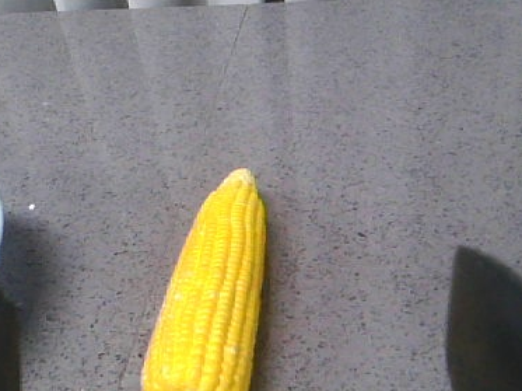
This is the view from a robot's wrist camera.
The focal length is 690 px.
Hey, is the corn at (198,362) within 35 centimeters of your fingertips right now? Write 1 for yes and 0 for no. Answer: 1
